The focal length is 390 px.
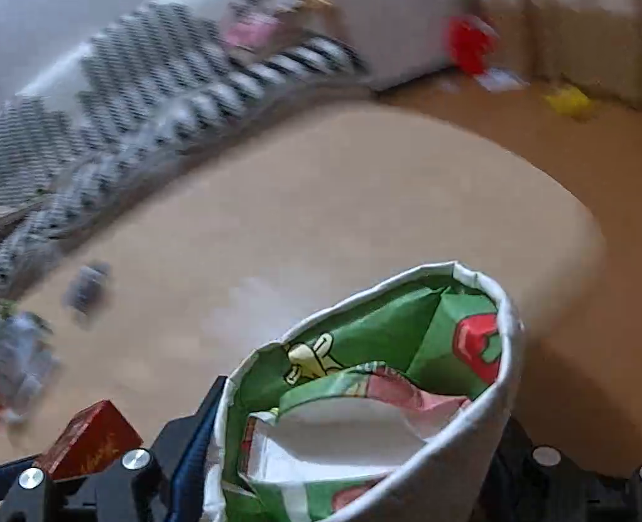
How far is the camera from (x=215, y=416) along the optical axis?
9.0 centimetres

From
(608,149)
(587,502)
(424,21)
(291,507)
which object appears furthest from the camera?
(424,21)

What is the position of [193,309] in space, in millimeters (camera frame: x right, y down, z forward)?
(-114, 42, 330)

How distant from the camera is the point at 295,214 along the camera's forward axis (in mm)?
387

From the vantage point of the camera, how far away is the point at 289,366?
105mm

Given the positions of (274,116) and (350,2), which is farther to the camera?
(350,2)

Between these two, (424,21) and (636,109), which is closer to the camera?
(636,109)

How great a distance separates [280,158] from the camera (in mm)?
531

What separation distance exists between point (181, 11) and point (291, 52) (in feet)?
1.877

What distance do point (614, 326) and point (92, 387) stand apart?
3.068 feet

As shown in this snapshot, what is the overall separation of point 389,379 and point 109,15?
1788 millimetres

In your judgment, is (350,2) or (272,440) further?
(350,2)

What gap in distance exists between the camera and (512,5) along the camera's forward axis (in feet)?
4.676

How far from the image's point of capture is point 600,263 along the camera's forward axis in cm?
22.2

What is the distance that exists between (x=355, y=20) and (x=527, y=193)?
5.663 ft

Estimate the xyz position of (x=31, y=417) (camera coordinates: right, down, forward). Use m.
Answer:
(-0.315, 0.159, 0.303)

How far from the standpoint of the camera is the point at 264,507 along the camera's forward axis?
0.245 ft

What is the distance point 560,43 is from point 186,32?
1.635m

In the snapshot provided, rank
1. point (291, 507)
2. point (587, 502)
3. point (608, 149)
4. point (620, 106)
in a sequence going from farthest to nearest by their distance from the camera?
point (620, 106) > point (608, 149) > point (291, 507) > point (587, 502)

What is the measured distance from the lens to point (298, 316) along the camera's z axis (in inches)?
10.79

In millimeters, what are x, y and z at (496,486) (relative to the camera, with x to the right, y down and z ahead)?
(38, 48, 67)

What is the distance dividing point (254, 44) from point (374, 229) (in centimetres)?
107.4

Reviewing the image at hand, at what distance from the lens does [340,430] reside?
0.256 ft
